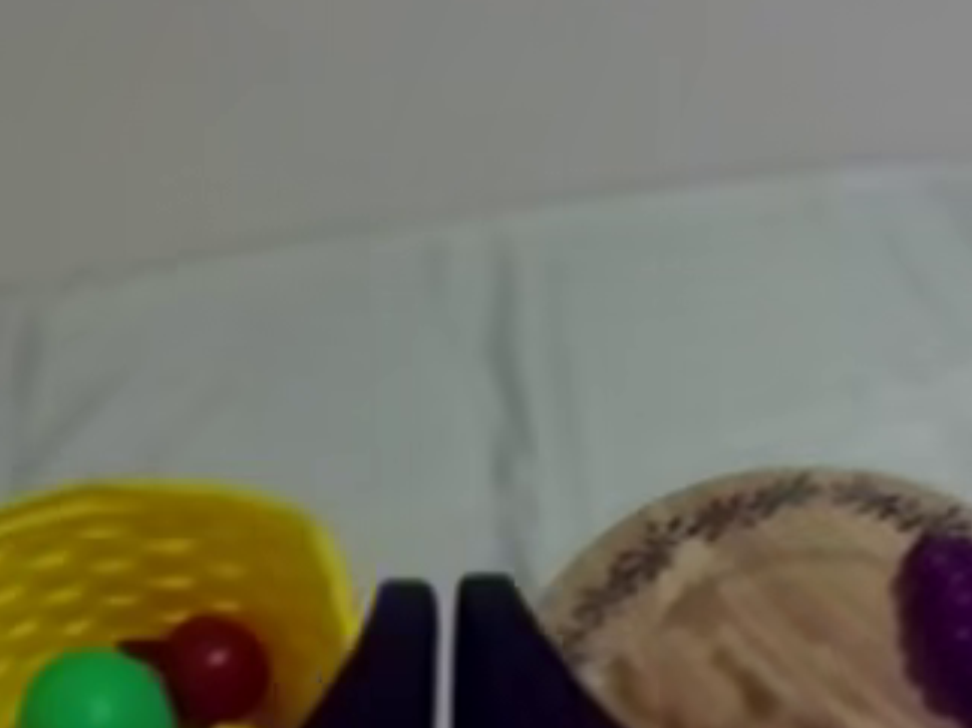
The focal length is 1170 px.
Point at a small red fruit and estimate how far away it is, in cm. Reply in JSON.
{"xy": [215, 666], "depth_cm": 48.3}
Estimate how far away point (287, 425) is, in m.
0.653
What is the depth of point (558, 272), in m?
0.739
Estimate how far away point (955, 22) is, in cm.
73.3
